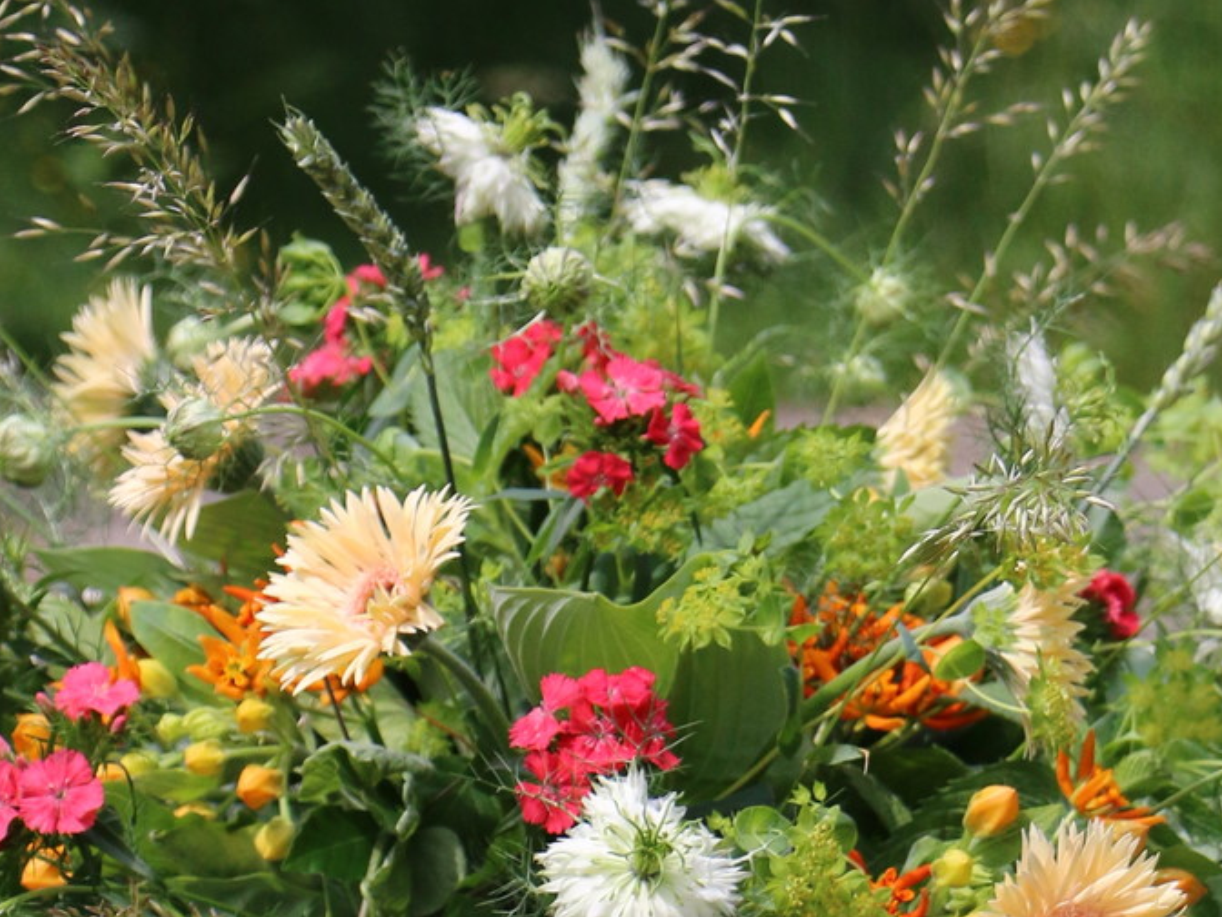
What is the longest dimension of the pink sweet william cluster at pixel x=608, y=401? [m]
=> Roughly 0.07m
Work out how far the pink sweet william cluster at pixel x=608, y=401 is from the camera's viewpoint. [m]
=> Roughly 1.56m
